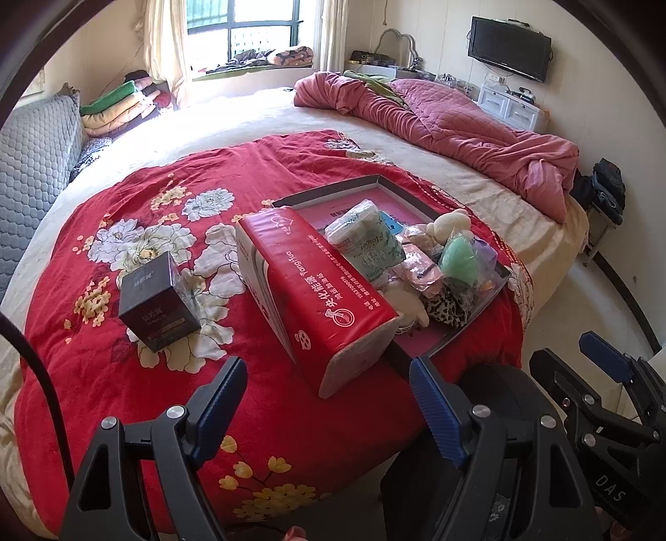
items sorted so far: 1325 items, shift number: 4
Input: In this picture, how far from the camera is the point at (x=428, y=454)?
Output: 8.7 inches.
Input: How much distance separates the camera from the point at (x=204, y=238)?
Output: 13.8 inches.
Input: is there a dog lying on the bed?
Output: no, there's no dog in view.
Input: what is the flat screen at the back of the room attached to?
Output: it's mounted on the wall.
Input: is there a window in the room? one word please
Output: yes
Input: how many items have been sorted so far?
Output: 1325 items
Input: Can you tell me which is farther away, the red blanket at (x=125, y=341) or the point at (x=494, y=339)?
Output: The point at (x=494, y=339).
Input: The point at (x=175, y=275) vs the point at (x=110, y=280), which is nearer the lens?
Output: The point at (x=175, y=275).
